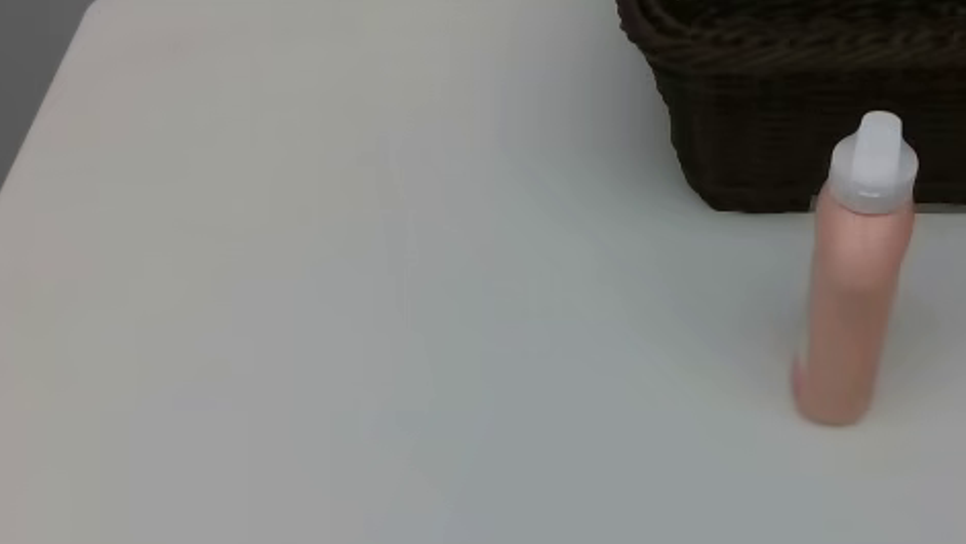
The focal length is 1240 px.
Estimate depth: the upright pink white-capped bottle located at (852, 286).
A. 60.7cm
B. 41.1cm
B.
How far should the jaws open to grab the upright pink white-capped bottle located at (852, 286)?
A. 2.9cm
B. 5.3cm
A.
